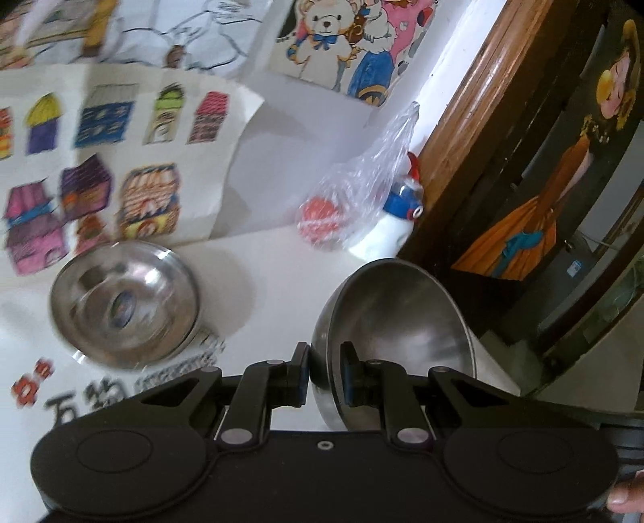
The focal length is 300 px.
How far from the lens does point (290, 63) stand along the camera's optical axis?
0.28 meters

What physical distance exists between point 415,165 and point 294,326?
0.34m

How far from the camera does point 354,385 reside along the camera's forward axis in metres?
0.10

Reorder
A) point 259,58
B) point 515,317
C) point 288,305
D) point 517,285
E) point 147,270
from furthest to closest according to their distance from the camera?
1. point 515,317
2. point 517,285
3. point 288,305
4. point 147,270
5. point 259,58

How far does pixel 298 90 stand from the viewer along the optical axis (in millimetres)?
322

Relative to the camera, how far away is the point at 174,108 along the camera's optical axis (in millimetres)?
234

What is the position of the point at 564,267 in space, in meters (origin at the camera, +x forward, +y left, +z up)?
(1.370, -1.426, 0.061)

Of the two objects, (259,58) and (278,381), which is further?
(259,58)

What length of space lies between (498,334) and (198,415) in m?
2.05

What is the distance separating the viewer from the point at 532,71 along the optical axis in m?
0.38

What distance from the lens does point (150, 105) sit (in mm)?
213

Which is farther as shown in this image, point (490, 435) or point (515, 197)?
point (515, 197)

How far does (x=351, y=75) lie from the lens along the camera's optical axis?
353 mm

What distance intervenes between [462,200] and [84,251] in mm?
737

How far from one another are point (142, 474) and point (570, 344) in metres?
2.52

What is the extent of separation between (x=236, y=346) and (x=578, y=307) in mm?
2408

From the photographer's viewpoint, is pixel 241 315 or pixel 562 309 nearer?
pixel 241 315

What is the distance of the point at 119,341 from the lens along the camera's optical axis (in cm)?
23.2

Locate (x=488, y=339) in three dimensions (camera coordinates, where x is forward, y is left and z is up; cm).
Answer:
(165.7, -102.0, -38.5)

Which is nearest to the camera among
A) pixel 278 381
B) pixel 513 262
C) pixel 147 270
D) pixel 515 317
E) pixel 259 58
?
pixel 278 381

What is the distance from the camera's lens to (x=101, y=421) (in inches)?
2.10

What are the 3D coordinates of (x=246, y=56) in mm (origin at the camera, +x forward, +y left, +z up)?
(241, 80, 228)

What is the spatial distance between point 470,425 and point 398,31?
1.588 feet
